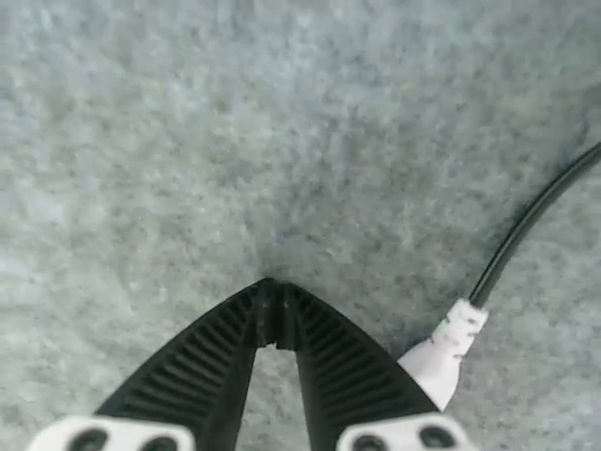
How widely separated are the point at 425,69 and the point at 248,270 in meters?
0.067

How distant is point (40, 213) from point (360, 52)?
0.090 m

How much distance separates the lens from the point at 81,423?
7.2 cm

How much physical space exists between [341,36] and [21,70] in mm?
73

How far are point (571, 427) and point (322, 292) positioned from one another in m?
0.098

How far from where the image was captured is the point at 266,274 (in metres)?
0.117

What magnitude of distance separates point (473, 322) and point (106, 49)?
114 mm

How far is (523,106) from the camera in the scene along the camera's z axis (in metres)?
0.098

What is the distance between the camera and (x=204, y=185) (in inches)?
4.20

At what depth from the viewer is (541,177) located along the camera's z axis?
105 mm

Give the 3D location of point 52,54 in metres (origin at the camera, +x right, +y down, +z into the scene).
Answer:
(-0.058, -0.038, 0.095)

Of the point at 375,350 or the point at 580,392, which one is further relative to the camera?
the point at 580,392

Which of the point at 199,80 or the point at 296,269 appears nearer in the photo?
the point at 199,80

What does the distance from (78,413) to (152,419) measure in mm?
84

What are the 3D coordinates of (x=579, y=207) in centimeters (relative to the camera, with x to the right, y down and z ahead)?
(6.9, -0.5, 10.8)

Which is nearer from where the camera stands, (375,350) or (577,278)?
(375,350)

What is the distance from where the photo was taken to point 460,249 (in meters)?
0.114

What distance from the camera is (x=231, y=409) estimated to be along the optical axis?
0.295 feet

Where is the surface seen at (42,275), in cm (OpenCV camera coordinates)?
(-7.5, 1.4, 11.9)

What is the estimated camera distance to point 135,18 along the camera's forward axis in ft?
0.300

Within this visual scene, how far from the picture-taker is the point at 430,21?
0.090m
